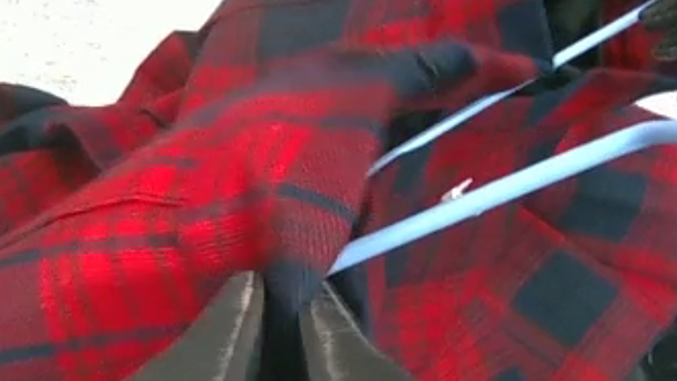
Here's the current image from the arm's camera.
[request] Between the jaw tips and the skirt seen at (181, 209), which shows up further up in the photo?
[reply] the skirt seen at (181, 209)
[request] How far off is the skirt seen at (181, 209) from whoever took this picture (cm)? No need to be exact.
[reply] 16
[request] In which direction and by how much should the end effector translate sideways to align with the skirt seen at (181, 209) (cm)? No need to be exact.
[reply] 2 left
